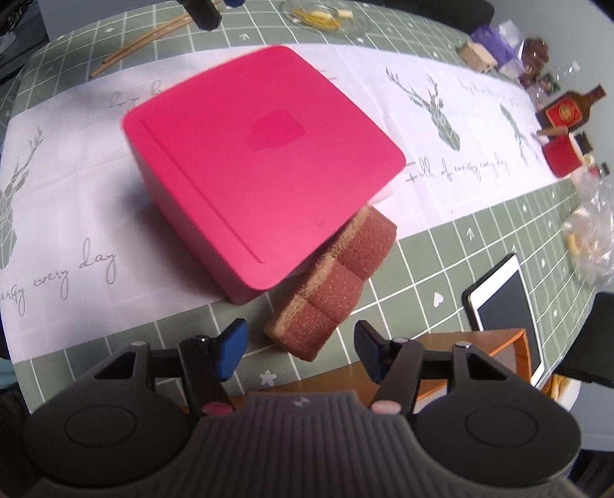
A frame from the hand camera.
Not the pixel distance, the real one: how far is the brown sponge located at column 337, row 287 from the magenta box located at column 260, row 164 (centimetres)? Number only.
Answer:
8.6
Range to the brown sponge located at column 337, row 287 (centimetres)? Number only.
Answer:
17.2
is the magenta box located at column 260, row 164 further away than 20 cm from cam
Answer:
no
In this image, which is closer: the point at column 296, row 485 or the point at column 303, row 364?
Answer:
point at column 296, row 485
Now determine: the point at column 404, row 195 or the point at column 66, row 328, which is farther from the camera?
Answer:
point at column 404, row 195
